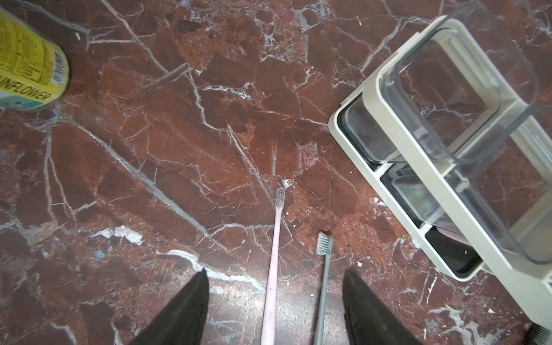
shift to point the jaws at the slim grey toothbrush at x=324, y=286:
Right 56 millimetres, then down 117 millimetres
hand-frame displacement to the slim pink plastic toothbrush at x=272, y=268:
Left 2 millimetres, then down 100 millimetres, then forward 84 millimetres
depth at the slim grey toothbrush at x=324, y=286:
216 millimetres
